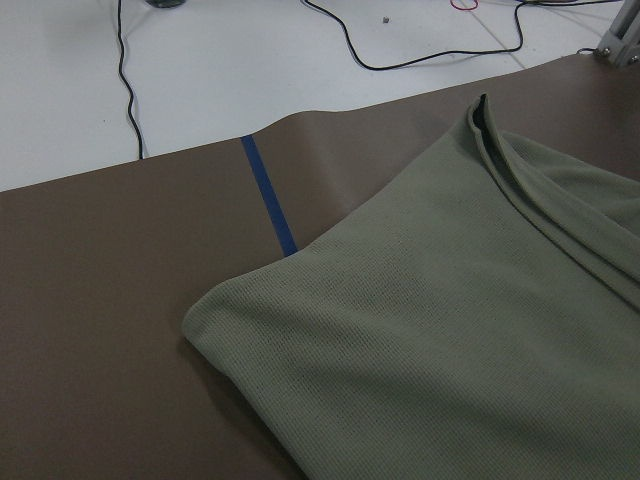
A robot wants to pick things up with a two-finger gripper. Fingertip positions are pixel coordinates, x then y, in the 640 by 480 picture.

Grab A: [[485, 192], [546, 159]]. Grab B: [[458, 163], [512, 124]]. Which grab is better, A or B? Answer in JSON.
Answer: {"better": "B", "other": "slips"}

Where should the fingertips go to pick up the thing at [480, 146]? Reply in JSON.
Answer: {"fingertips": [[454, 157], [514, 126]]}

